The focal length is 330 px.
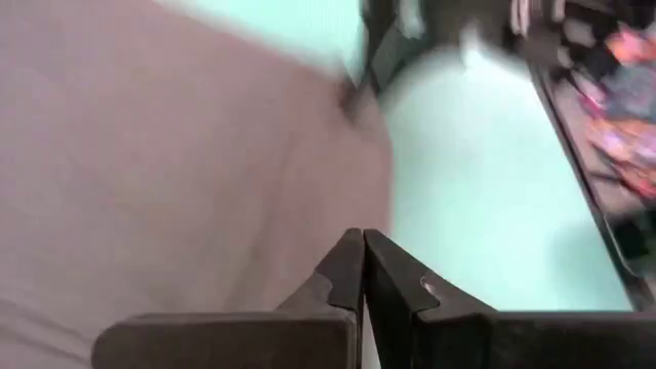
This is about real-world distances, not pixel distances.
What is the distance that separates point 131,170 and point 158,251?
2.34 inches

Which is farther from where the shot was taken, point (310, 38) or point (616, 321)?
point (310, 38)

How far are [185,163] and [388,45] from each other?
160 mm

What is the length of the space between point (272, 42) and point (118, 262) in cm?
22.9

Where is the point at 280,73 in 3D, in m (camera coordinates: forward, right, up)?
(0.291, -0.044, 0.100)

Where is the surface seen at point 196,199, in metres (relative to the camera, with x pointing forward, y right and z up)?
(0.212, -0.086, -0.008)

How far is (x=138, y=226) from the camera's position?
0.638ft

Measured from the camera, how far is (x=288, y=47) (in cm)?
31.3

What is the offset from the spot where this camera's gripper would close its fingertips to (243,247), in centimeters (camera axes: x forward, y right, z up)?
(9.4, -6.4, -1.8)

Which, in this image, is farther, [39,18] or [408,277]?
[39,18]

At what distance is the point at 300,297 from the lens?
2.49 inches

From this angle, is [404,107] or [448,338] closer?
[448,338]

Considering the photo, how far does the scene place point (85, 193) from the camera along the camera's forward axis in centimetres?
19.7

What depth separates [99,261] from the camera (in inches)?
7.06

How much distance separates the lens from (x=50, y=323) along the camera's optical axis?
0.522ft

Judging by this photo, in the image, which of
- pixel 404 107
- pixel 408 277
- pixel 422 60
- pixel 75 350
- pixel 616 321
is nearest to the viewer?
pixel 616 321

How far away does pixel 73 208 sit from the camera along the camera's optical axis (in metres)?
0.19

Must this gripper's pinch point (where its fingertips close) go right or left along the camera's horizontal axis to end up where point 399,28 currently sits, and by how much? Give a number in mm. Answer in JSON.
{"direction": "right", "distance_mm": 35}

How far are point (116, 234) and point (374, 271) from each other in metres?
0.17

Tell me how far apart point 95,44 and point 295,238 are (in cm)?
21.9

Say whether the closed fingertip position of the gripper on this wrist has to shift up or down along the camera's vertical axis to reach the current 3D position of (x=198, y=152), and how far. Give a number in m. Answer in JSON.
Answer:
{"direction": "up", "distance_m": 0.043}

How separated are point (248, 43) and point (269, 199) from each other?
6.40 inches

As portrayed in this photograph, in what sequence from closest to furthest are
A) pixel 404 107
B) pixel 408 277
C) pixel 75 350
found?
pixel 408 277 → pixel 75 350 → pixel 404 107

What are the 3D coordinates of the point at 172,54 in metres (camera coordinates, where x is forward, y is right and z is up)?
(0.271, -0.130, 0.109)

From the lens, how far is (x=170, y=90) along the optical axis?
0.25 metres

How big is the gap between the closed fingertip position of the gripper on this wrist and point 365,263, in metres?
0.02

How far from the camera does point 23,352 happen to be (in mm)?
151
